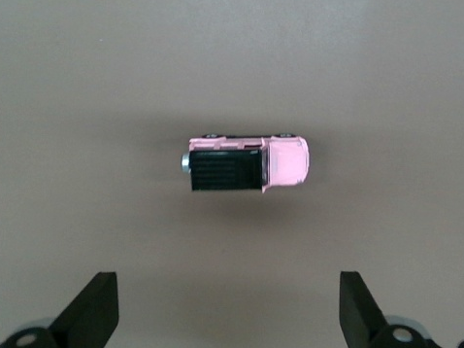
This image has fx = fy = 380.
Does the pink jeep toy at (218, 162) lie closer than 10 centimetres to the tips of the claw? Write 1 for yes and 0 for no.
0
